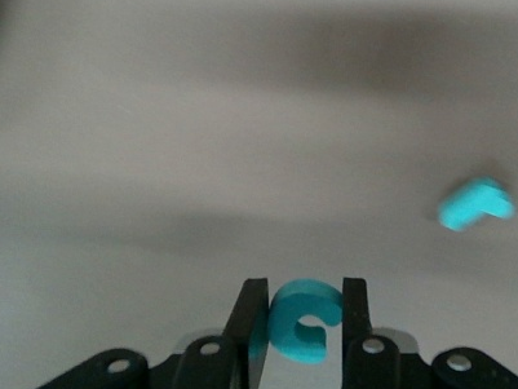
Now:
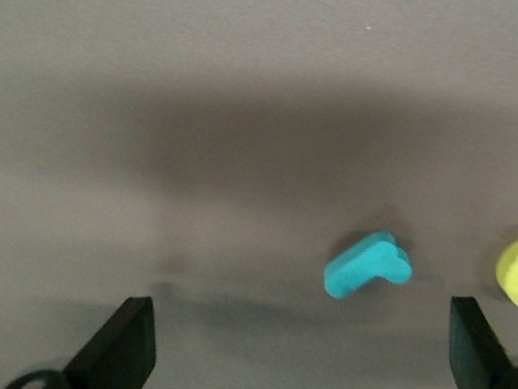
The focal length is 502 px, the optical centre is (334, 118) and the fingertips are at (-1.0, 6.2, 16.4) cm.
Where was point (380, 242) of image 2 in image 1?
[483, 185]
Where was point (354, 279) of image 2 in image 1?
[464, 214]
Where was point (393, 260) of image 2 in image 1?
[495, 199]
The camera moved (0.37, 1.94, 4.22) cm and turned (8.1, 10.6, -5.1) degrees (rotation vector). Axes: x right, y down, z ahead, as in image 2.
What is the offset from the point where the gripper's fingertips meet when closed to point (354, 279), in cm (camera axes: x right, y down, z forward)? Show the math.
In image 1: (464, 214)
Lens distortion: small
Corrected for the turn = (464, 214) rotated by (-8.1, -10.6, 5.1) degrees = (359, 294)
Shift in y = 294 - 279 = 15 px
Pixels from centre = 294 - 118 = 176 px
Depth = (focal length · move down - pixels from centre · move ahead) / shift = (502 · 1.94 - 176 · 4.22) / 15 = (973.88 - 742.72) / 15 = 231.16 / 15 = 15.4 cm
Right of the camera = (x - centre x) · depth / focal length = (354 - 334) · 15.4 / 502 = 0.6 cm
Down from the camera = (y - centre y) · depth / focal length = (279 - 118) · 15.4 / 502 = 4.9 cm
Offset = (right, down, depth) - fingertips = (0.6, 4.9, 15.4) - (-1.0, 6.2, 16.4) = (1.6, -1.3, -1.0) cm
Between the fingers? maybe
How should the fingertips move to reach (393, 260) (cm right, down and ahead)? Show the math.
In image 1: (495, 199)
Lens distortion: small
Corrected for the turn = (495, 199) rotated by (-8.1, -10.6, 5.1) degrees = (390, 279)
Shift in y = 279 - 260 = 19 px
Pixels from centre = 279 - 118 = 161 px
Depth = (focal length · move down - pixels from centre · move ahead) / shift = (502 · 1.94 - 161 · 4.22) / 19 = (973.88 - 679.42) / 19 = 294.46 / 19 = 15.5 cm
Right of the camera = (x - centre x) · depth / focal length = (393 - 334) · 15.5 / 502 = 1.8 cm
Down from the camera = (y - centre y) · depth / focal length = (260 - 118) · 15.5 / 502 = 4.4 cm
Offset = (right, down, depth) - fingertips = (1.8, 4.4, 15.5) - (-1.0, 6.2, 16.4) = (2.8, -1.8, -0.9) cm
Between the fingers? no
